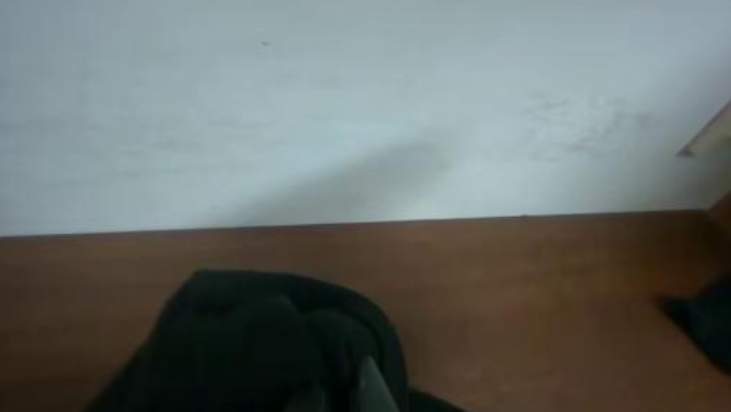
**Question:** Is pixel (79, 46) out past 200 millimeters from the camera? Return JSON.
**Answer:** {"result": true}

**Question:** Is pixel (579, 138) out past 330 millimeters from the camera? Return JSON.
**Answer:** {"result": true}

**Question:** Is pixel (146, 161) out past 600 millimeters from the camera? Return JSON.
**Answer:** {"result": false}

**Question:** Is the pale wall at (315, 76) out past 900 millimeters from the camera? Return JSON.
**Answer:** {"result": false}

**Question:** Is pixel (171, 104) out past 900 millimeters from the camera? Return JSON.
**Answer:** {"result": false}

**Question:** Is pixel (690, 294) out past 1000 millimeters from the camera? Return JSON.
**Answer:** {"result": false}

